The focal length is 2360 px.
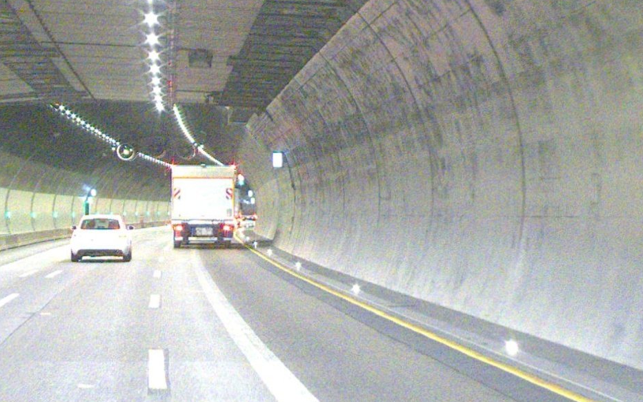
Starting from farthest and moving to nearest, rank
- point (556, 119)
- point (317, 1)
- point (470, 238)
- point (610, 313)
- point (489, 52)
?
point (317, 1) → point (470, 238) → point (489, 52) → point (556, 119) → point (610, 313)

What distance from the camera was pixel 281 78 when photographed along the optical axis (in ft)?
212

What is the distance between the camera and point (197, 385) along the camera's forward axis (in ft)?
67.9

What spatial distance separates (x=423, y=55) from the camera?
1542 inches

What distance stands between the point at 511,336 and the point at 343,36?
2081cm

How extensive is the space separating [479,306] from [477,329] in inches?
201

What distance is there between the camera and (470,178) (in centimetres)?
3805

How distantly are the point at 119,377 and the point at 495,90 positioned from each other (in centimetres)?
1283

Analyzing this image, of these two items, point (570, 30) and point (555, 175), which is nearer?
point (570, 30)

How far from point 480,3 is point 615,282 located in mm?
7069

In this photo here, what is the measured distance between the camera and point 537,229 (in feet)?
101

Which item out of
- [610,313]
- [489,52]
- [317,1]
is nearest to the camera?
[610,313]

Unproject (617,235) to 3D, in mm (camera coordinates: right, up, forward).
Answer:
(3153, -361, 25298)

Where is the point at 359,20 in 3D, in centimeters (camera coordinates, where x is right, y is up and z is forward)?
(69, 323, 4267)

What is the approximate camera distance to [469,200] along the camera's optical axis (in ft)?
125

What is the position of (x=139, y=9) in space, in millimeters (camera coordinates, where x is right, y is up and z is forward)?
(-3396, 3554, 44114)

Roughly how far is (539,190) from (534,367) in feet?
26.3

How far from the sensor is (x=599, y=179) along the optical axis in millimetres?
26430

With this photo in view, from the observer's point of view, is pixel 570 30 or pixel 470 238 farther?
pixel 470 238

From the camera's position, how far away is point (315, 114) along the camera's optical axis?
7017cm

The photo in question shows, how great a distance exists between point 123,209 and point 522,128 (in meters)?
41.8

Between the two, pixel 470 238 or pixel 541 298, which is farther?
pixel 470 238

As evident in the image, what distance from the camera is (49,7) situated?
4470 centimetres
